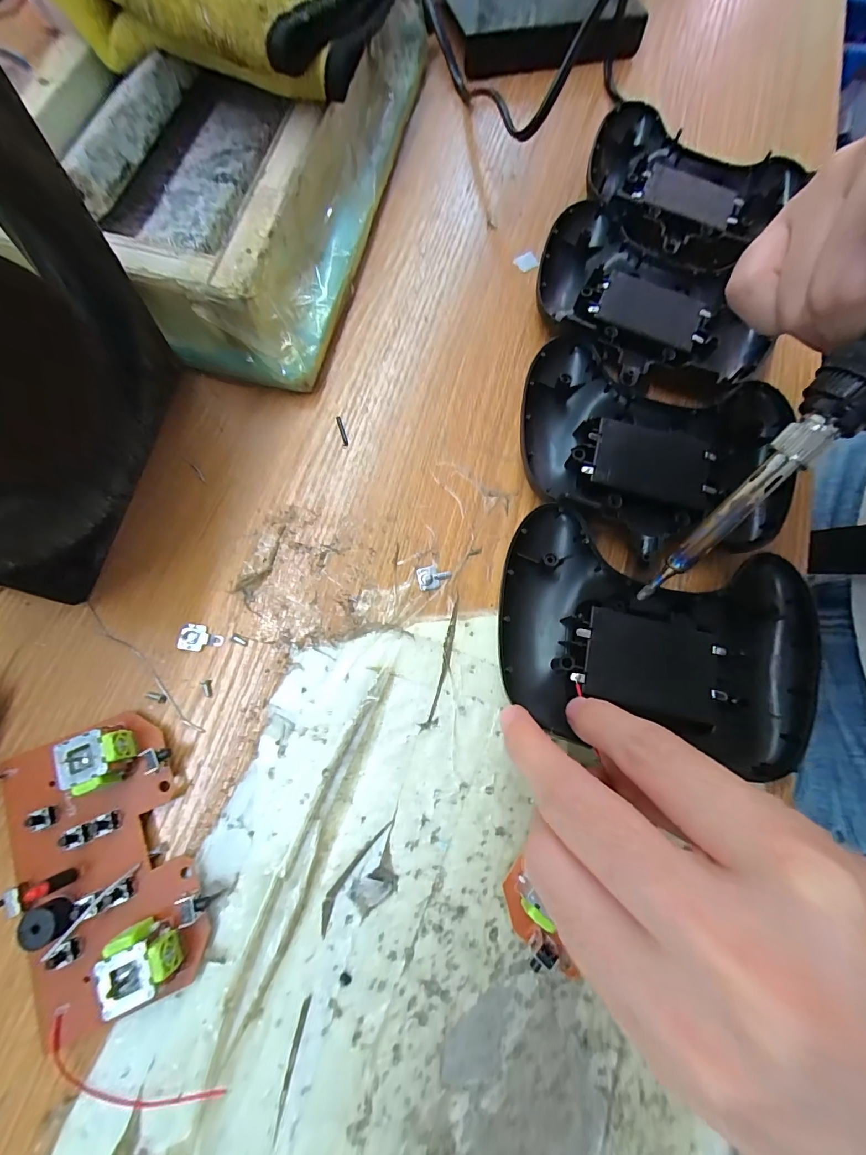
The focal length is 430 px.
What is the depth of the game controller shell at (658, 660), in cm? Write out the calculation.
Endpoints: (498, 608), (819, 678)
Physical span ≈ 13.1 cm
Span in pixels = sqrt((819 - 498)^2 + (678 - 608)^2) = 329 px
Distance = focal length * physical span / span in pixels = 430 * 13.1 / 329 = 17.1 cm
